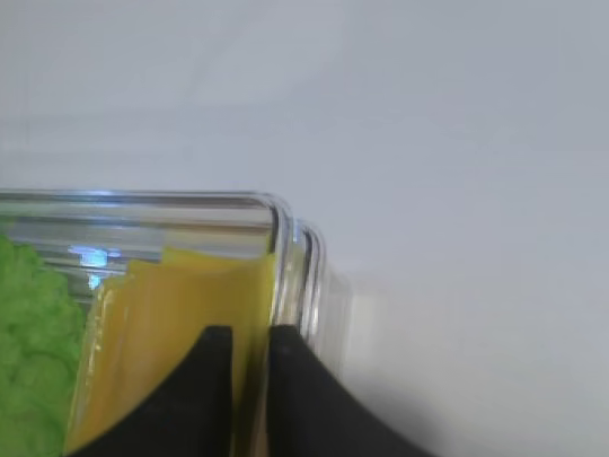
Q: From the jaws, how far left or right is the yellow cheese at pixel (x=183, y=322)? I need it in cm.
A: 2.0 centimeters to the left
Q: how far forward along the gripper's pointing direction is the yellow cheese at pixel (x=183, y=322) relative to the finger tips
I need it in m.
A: ~0.046 meters
